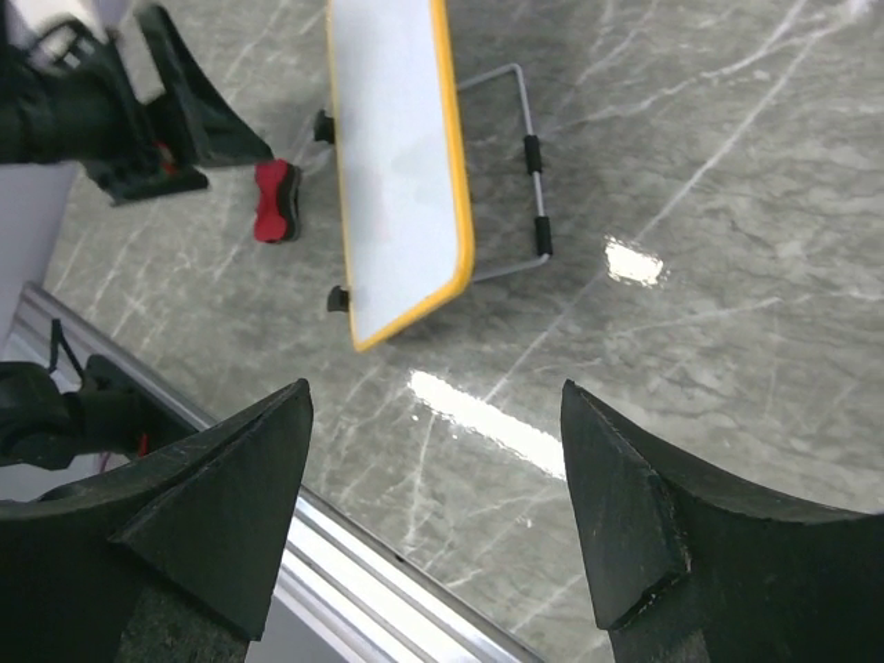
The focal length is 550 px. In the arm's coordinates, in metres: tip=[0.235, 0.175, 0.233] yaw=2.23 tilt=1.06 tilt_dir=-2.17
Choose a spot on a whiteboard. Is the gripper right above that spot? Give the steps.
Whiteboard: pixel (409, 245)
Where the gripper would land: (619, 391)
Offset right in the picture ≈ -0.079 m
Offset up in the picture ≈ 0.076 m
Picture right, in the arm's axes = (cos(yaw), sin(yaw)) = (cos(2.23), sin(2.23)) = (-0.612, 0.790)
Picture up, in the arm's axes = (-sin(yaw), cos(yaw)) = (-0.790, -0.612)
Move = offset right × picture right + offset up × picture up = -0.079 × (-0.612, 0.790) + 0.076 × (-0.790, -0.612) = (-0.012, -0.109) m
Goal = tip + move = (0.235, 0.175) + (-0.012, -0.109) = (0.223, 0.066) m
Distance to move = √((-0.012)² + (-0.109)²) = 0.110 m
Lined up (within 0.02 m)? 0.110 ≥ 0.02, so no
